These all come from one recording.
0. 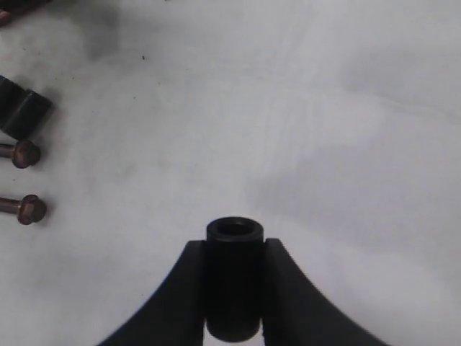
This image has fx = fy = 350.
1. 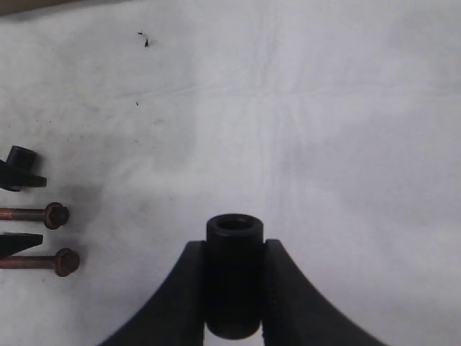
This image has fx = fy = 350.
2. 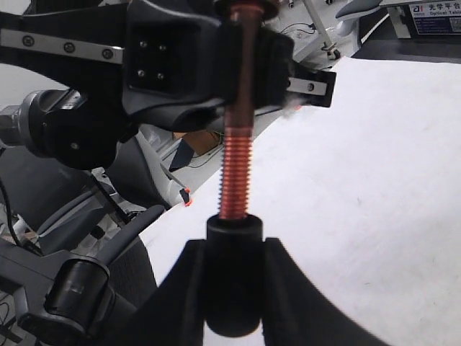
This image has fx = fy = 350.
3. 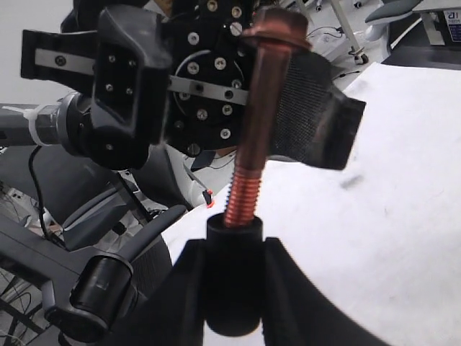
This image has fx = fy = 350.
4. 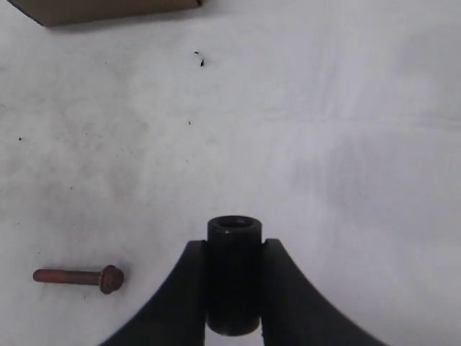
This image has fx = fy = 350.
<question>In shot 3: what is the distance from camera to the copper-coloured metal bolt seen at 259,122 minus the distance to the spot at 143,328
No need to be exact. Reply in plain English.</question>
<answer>The range offset of the copper-coloured metal bolt seen at 259,122 beyond the spot at 143,328 is 28 mm.</answer>
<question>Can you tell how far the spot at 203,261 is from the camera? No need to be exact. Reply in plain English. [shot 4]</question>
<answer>The camera depth at the spot at 203,261 is 98 mm.</answer>
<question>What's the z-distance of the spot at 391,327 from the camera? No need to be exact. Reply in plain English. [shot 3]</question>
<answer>Relative to the camera, the spot at 391,327 sits at a depth of 343 mm.</answer>
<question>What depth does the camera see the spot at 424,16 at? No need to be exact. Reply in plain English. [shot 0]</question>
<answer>The distance from the camera to the spot at 424,16 is 254 mm.</answer>
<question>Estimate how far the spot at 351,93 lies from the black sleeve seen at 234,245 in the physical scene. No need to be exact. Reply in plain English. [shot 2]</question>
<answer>Taking depth into account, the black sleeve seen at 234,245 and the spot at 351,93 are 665 mm apart.</answer>
